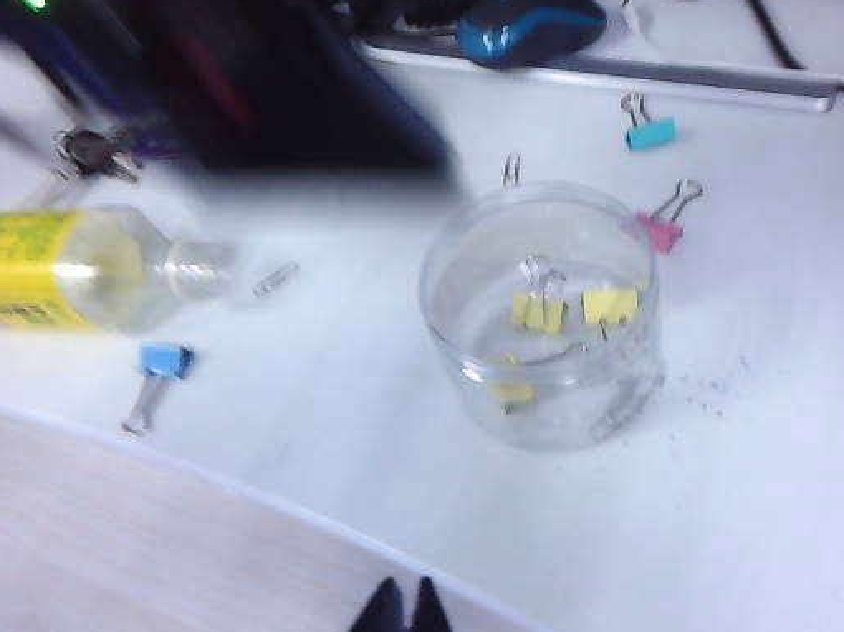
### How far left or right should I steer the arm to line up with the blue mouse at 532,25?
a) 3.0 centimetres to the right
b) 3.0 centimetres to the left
a

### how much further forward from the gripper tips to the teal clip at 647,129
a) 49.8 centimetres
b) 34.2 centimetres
b

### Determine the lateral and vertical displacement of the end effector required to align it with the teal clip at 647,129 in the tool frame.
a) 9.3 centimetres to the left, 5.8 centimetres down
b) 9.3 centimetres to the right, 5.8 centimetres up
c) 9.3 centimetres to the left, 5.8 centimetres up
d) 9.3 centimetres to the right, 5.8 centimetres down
d

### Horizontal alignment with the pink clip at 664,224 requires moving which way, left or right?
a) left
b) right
b

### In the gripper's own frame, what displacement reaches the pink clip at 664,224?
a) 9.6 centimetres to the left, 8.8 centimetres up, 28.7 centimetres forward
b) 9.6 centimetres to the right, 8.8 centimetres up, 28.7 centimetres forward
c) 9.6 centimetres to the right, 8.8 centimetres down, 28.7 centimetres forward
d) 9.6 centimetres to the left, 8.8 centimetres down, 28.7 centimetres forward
c

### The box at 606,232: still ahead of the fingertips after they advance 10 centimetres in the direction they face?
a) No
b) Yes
b

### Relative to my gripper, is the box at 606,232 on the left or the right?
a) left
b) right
b

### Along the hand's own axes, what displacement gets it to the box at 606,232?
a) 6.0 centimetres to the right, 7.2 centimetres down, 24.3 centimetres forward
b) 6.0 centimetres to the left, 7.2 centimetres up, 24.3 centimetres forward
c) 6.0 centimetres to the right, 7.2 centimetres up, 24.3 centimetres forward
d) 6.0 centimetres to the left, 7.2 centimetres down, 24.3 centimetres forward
a

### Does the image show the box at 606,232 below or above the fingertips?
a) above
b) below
a

